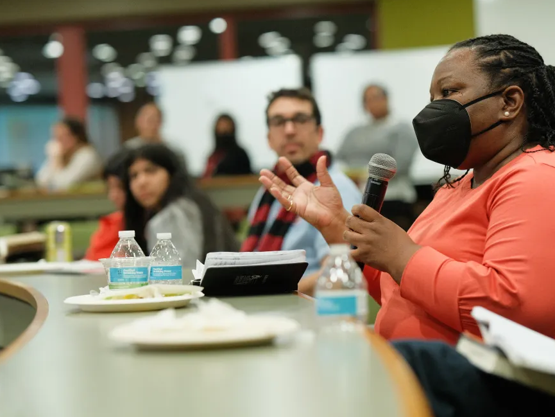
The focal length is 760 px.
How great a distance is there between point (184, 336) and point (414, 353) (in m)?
0.37

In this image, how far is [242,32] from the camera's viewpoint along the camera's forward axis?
8891mm

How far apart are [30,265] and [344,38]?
6369 millimetres

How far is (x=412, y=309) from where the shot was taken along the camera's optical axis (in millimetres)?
1709

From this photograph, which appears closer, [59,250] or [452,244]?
[452,244]

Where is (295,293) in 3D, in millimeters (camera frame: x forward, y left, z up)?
(1882, -45, -210)

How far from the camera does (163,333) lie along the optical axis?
1.21 metres

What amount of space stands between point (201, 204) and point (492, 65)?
1.93m

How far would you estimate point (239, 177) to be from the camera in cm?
619

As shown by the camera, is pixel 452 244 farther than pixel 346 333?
Yes

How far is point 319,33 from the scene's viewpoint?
891cm

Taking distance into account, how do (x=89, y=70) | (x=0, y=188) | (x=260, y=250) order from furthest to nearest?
(x=89, y=70)
(x=0, y=188)
(x=260, y=250)

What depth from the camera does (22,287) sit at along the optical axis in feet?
7.77

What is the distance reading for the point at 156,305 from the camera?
5.42 feet

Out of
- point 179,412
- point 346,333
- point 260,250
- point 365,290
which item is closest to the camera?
point 179,412

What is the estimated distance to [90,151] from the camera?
21.9 feet

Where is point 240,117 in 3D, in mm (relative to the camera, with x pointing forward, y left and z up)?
(8685, 426, 1037)

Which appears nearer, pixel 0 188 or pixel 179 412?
pixel 179 412

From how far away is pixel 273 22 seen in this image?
884 cm

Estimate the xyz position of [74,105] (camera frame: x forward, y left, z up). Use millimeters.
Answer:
(9051, 2419, 1222)

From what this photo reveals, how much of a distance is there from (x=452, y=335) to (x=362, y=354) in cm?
59

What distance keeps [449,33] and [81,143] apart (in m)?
4.19

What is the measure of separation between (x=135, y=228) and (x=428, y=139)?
2.13 m
